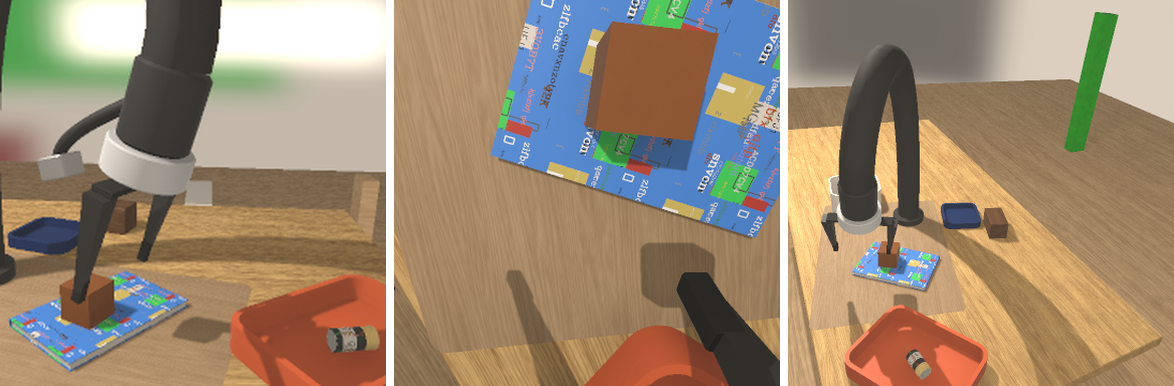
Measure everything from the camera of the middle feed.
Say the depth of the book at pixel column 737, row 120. Around 19.0 centimeters.
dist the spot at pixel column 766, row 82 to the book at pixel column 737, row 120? Around 2.5 centimeters.
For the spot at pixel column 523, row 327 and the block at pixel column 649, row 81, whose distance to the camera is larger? The spot at pixel column 523, row 327.
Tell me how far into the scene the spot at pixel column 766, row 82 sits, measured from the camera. Around 18.6 centimeters.
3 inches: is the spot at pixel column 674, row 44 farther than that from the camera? Yep.
